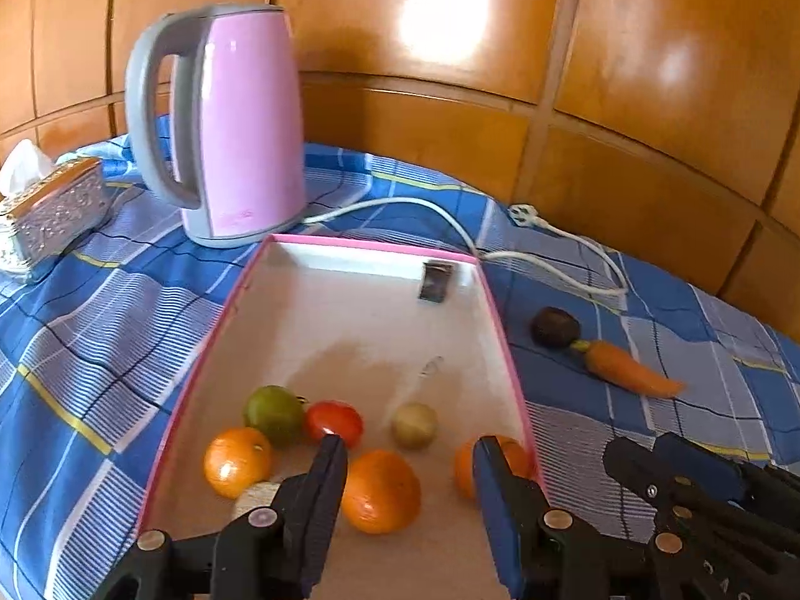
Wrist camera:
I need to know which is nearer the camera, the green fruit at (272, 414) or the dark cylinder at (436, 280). That's the green fruit.
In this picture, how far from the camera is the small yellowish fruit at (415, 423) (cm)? It's roughly 20.6 cm from the lens.
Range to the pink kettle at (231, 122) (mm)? 267 mm.
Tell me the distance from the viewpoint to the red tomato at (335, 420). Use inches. Roughly 7.7 in from the viewpoint.
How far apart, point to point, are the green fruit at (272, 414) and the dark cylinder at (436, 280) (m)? ~0.174 m
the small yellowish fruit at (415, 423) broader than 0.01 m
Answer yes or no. Yes.
